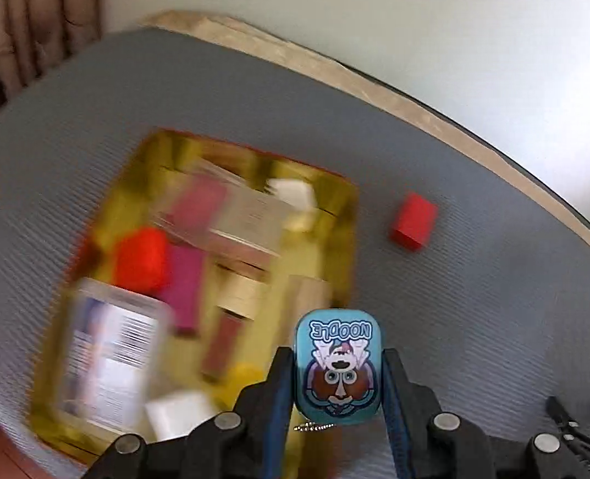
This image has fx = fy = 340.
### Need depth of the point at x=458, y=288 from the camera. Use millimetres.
319 millimetres

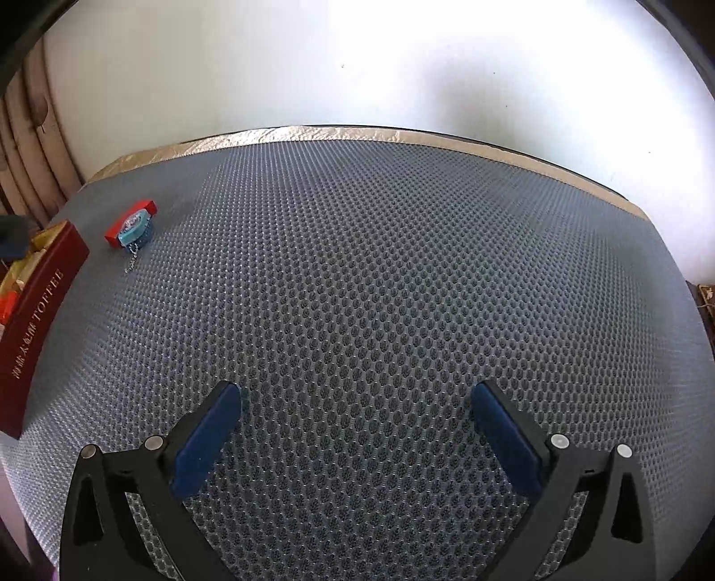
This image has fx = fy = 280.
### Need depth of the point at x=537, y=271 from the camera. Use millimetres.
150 millimetres

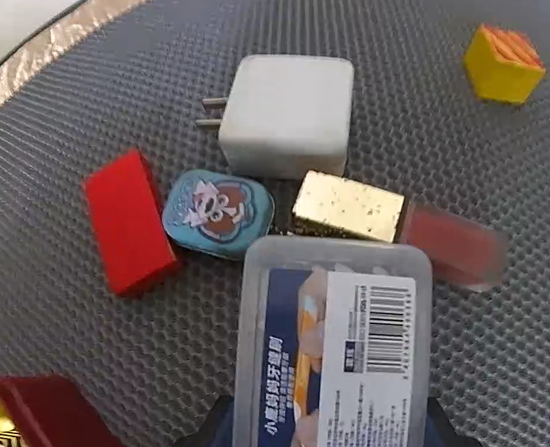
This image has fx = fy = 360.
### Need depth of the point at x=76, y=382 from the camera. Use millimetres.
138 millimetres

